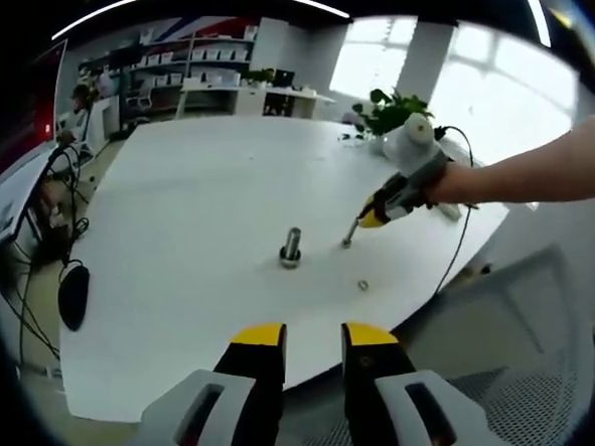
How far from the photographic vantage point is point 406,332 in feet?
0.92

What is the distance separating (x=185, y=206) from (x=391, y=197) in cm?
39.7

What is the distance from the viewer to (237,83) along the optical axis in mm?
2716

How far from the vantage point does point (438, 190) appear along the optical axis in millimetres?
238

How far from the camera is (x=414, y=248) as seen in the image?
44.7 centimetres

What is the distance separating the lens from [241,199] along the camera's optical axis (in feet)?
1.51

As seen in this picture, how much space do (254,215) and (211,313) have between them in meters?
0.22

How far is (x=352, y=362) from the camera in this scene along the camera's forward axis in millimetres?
72

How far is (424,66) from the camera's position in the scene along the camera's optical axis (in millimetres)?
2256

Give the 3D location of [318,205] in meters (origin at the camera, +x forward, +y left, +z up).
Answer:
(0.498, -0.049, 0.040)

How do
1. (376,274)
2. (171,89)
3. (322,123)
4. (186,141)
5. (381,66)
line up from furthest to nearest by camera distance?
(171,89), (381,66), (322,123), (186,141), (376,274)

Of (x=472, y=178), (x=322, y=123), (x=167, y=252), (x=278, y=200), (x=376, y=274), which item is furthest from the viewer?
(x=322, y=123)

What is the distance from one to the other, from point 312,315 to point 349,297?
7.2 centimetres

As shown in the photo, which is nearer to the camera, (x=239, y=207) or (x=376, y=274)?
(x=376, y=274)

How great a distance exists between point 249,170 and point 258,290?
0.37m

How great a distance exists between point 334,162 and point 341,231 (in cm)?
38.3

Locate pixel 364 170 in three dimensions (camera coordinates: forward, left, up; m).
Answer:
(0.747, -0.247, 0.195)

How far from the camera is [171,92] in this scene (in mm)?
3796

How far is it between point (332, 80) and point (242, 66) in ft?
7.50

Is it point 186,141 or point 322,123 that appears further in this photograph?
point 322,123

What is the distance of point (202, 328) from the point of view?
0.769ft

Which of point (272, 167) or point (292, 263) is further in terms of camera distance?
point (272, 167)

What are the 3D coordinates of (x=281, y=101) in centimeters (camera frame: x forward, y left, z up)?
(346.1, 32.4, 223.1)
